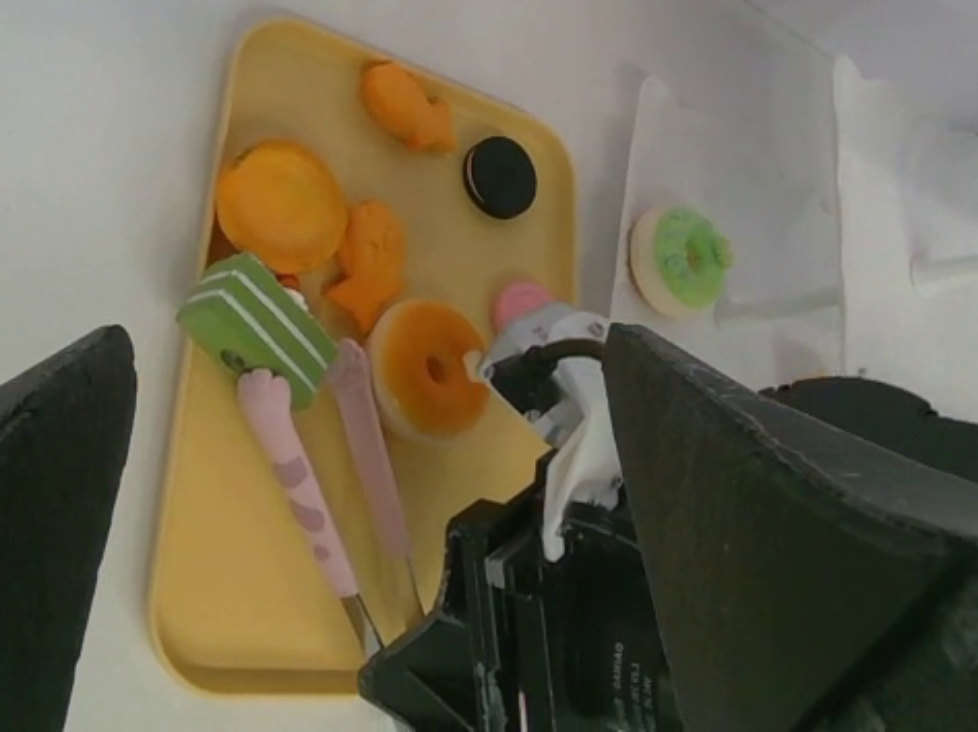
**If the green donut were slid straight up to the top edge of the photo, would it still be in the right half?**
yes

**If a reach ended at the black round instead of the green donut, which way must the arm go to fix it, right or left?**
right

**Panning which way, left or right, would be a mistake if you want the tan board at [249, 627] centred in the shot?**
right

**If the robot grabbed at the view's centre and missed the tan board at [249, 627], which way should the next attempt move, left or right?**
left

